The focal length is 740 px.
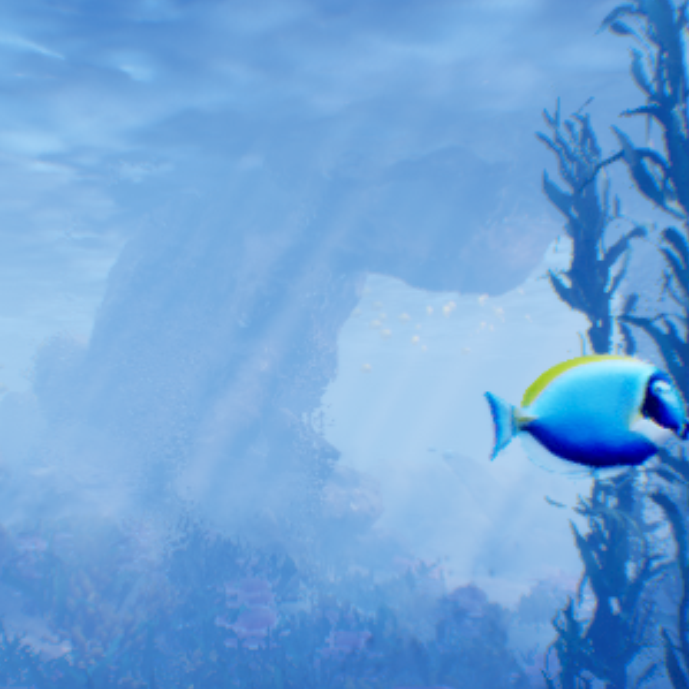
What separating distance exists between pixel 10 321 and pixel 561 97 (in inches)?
1757

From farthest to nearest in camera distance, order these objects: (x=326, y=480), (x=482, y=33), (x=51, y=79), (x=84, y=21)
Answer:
(x=326, y=480) → (x=51, y=79) → (x=482, y=33) → (x=84, y=21)

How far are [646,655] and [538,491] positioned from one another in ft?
81.5

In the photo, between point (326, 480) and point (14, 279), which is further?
point (14, 279)

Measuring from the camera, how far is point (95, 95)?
59.5 feet

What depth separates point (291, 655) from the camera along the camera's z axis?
485 inches

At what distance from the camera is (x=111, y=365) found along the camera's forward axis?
27.5 metres

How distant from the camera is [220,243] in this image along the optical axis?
24.9m

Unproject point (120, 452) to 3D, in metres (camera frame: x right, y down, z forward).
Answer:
(-8.25, 4.00, 25.96)

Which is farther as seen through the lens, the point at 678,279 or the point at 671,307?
the point at 671,307

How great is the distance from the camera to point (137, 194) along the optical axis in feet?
83.1

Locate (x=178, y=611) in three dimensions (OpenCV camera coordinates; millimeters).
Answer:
(-3163, 5062, 13292)

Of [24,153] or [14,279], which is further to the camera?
[14,279]

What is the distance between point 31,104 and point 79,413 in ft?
45.0

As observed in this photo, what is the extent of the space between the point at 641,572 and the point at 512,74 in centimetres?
1304

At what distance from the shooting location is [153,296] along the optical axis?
26380 millimetres

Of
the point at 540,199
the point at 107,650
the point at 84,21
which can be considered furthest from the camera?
the point at 540,199

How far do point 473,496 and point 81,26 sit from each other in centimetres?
2514

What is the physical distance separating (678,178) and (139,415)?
22.5m

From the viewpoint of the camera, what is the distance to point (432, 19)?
50.8ft

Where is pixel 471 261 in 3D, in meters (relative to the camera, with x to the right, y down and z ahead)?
(3.86, -2.53, 24.28)

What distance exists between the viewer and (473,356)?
236 ft

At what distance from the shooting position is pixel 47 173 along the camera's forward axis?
23211 mm
